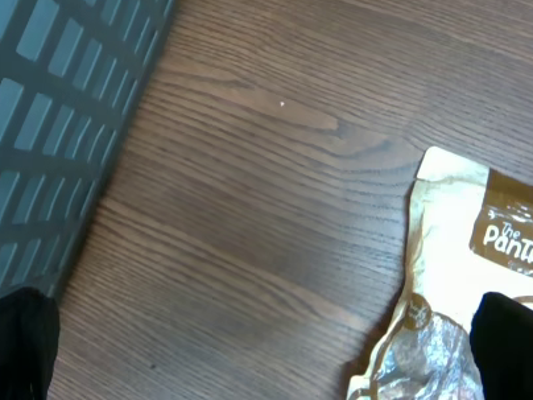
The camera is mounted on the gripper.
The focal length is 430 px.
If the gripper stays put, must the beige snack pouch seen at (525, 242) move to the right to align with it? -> No
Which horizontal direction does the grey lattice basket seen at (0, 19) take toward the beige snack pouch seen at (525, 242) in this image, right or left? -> Right
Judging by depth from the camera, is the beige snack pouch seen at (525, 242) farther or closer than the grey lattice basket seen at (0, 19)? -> Farther
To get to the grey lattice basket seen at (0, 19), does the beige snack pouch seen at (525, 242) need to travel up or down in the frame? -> Up
